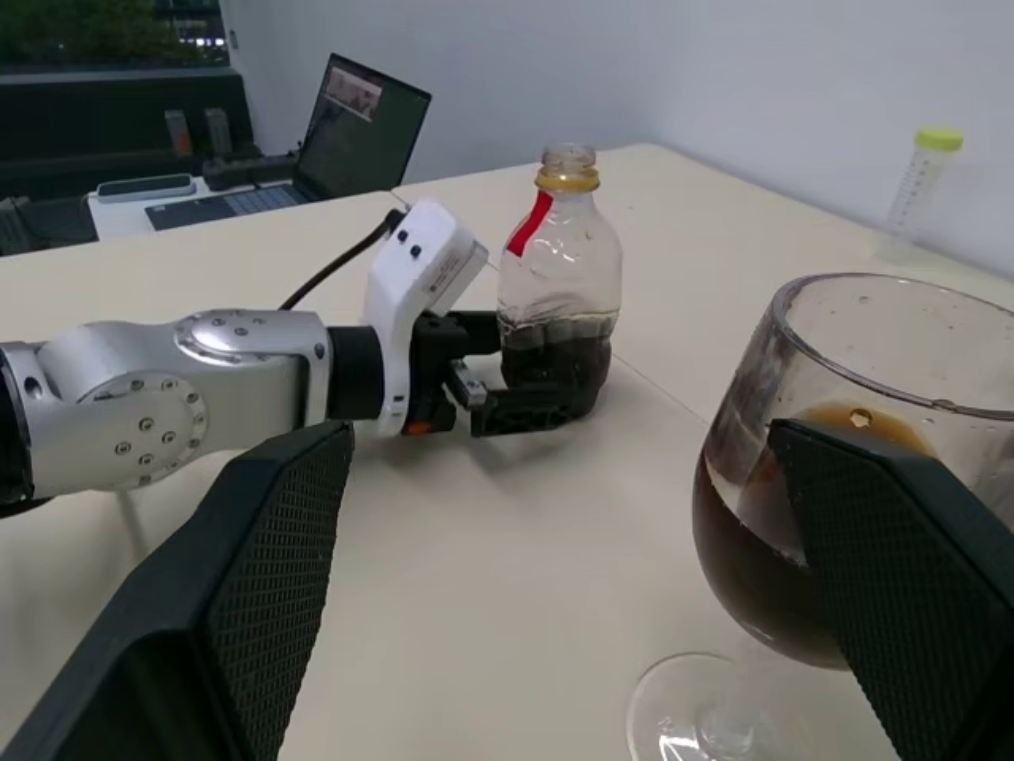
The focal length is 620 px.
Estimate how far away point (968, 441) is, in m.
0.12
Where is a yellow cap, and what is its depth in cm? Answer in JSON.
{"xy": [948, 141], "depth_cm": 50.3}
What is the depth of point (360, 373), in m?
0.29
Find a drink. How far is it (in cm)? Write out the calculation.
Position in the image: (567, 352)
Opposite edges: (501, 366), (609, 366)
Size in pixels = 609 − 501 = 108 px
Actual size ≈ 6.2 cm
Distance = focal length × actual size ÷ size in pixels = 620 × 6.2 ÷ 108 = 35.6 cm
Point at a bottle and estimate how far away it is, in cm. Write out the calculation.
Position in the image: (561, 265)
Opposite edges: (555, 381), (567, 145)
Size in pixels = √((567 − 555)² + (381 − 145)²) = 236 px
Actual size ≈ 12.2 cm
Distance = focal length × actual size ÷ size in pixels = 620 × 12.2 ÷ 236 = 32.1 cm
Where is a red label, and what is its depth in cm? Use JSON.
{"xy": [544, 202], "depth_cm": 30.4}
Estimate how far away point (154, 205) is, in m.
0.93
